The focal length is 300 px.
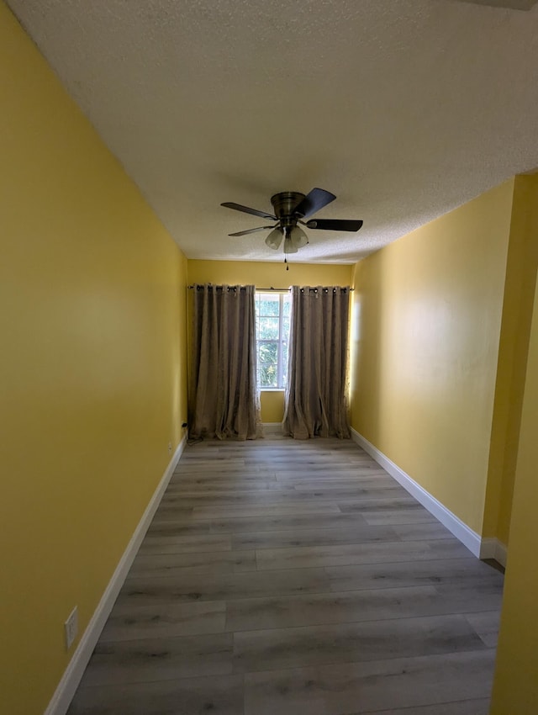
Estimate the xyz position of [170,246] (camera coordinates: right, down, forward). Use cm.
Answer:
(-101, -112, 308)

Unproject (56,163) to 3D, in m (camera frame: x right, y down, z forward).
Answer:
(-0.79, -0.72, 1.13)

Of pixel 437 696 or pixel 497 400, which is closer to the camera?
pixel 437 696

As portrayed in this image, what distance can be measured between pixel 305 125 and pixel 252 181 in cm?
60

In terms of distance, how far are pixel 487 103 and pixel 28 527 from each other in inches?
91.8

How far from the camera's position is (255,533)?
2.23 meters

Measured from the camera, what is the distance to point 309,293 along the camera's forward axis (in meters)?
4.21

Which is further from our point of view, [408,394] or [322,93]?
[408,394]

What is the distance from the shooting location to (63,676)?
3.88ft

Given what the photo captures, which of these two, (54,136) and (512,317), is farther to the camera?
(512,317)

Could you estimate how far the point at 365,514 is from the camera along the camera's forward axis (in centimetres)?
249

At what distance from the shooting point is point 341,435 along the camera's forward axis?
14.1 feet

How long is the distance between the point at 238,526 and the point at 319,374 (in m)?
2.39

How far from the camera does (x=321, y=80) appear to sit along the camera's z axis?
113 centimetres

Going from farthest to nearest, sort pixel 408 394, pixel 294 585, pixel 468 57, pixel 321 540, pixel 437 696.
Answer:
1. pixel 408 394
2. pixel 321 540
3. pixel 294 585
4. pixel 437 696
5. pixel 468 57

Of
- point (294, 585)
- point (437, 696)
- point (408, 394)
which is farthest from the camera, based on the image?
point (408, 394)

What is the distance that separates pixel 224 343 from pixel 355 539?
2.73m

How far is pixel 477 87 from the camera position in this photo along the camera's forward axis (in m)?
1.16

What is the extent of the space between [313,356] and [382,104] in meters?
3.19

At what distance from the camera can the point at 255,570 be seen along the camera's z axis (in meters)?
1.89

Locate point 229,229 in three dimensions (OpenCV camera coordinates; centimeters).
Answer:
(-37, -119, 282)

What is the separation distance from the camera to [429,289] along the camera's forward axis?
2580mm

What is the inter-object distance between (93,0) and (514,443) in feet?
9.22
